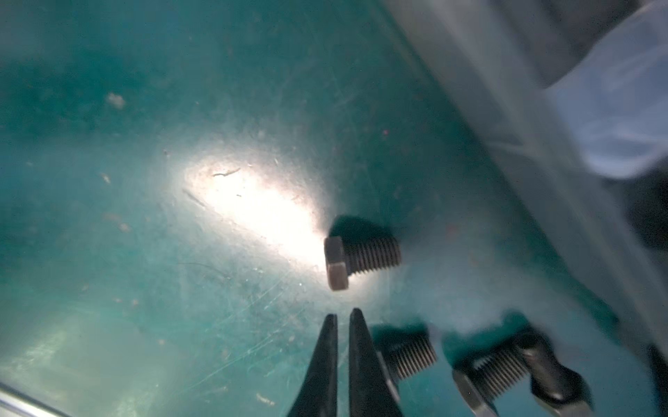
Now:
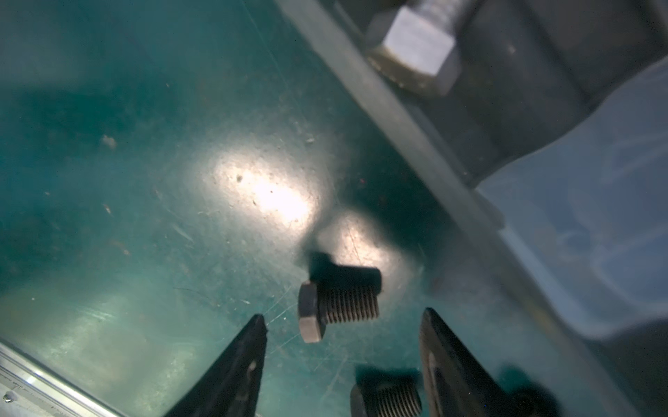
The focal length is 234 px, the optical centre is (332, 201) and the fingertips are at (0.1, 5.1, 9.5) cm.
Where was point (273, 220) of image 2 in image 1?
[294, 178]
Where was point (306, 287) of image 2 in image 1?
[331, 240]
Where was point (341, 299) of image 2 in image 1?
[366, 248]
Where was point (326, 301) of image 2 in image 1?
[349, 253]
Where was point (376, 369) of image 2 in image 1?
[391, 328]
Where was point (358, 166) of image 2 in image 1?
[382, 117]
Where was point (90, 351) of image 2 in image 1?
[64, 353]
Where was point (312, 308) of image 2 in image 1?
[340, 255]
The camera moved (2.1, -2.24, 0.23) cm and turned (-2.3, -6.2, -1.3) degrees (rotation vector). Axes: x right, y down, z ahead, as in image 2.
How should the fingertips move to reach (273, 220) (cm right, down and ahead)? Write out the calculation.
Same point in image 1: (294, 178)
Lens distortion: small
Without the rotation = (294, 178) rotated by (2.3, 6.2, 1.3) degrees = (320, 168)
Parallax in y = 168 - 220 = -52 px
Pixels from centre = 168 - 201 = -33 px
Depth = (focal length * move down - pixels from centre * move ahead) / parallax = (234 * (-2.24) - (-33) * 0.23) / (-52) = (-524.16 - (-7.59)) / (-52) = -516.57 / (-52) = 9.9 cm
Right of the camera = (x - centre x) * depth / focal length = (273 - 332) * 9.9 / 234 = -2.5 cm
Down from the camera = (y - centre y) * depth / focal length = (220 - 201) * 9.9 / 234 = 0.8 cm
Offset = (right, down, depth) - fingertips = (-2.5, 0.8, 9.9) - (0.1, 5.1, 9.5) = (-2.6, -4.3, 0.4) cm
Would the fingertips close on that exact spot? no
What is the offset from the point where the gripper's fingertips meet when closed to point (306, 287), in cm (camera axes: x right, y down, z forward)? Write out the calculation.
Same point in image 1: (331, 240)
Lens distortion: small
Without the rotation = (331, 240) rotated by (2.3, 6.2, 1.3) degrees = (356, 231)
Parallax in y = 231 - 287 = -56 px
Pixels from centre = 231 - 201 = 30 px
Depth = (focal length * move down - pixels from centre * move ahead) / parallax = (234 * (-2.24) - 30 * 0.23) / (-56) = (-524.16 - 6.9) / (-56) = -531.06 / (-56) = 9.5 cm
Right of the camera: about -1.0 cm
Down from the camera: about 3.3 cm
Offset = (right, down, depth) - fingertips = (-1.0, 3.3, 9.5) - (0.1, 5.1, 9.5) = (-1.1, -1.8, 0.0) cm
Would the fingertips close on that exact spot? maybe
